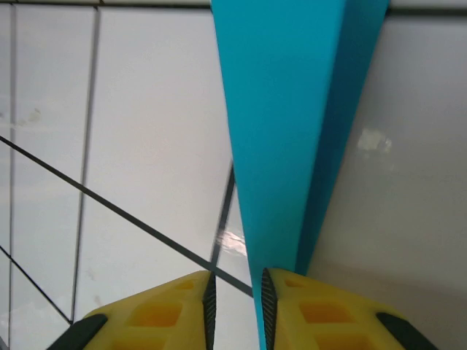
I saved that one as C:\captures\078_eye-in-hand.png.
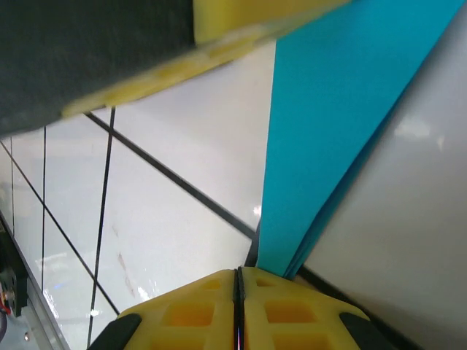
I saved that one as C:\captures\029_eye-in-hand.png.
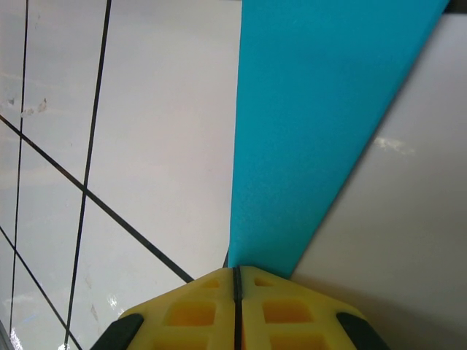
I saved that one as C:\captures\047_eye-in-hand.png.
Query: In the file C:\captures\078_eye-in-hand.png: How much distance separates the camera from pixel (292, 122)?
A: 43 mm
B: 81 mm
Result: B: 81 mm
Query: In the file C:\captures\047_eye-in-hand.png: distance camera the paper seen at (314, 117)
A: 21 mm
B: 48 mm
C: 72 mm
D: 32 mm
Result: C: 72 mm
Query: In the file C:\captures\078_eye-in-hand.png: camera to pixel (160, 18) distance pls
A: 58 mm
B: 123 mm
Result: B: 123 mm
